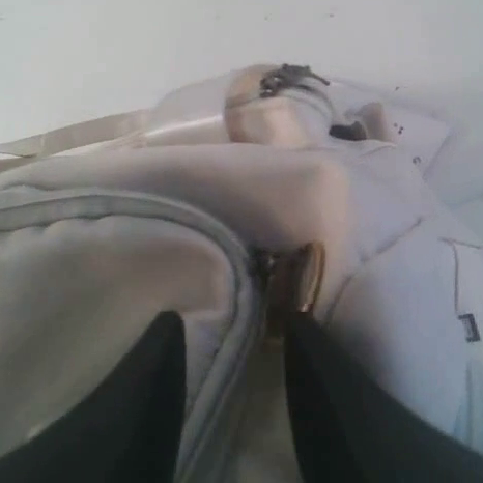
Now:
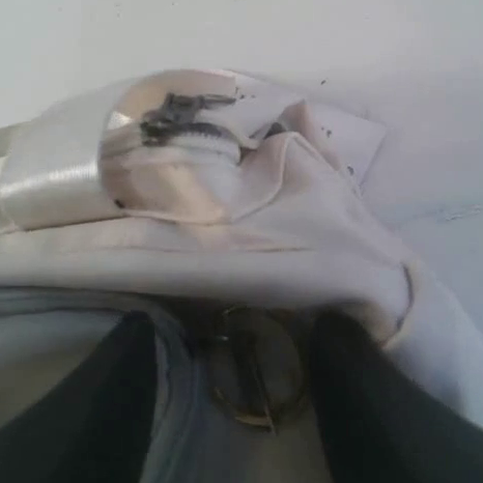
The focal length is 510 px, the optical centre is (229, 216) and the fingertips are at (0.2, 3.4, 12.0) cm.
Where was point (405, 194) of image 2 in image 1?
[465, 180]
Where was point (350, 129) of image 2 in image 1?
[419, 126]
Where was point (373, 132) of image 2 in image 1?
[439, 129]
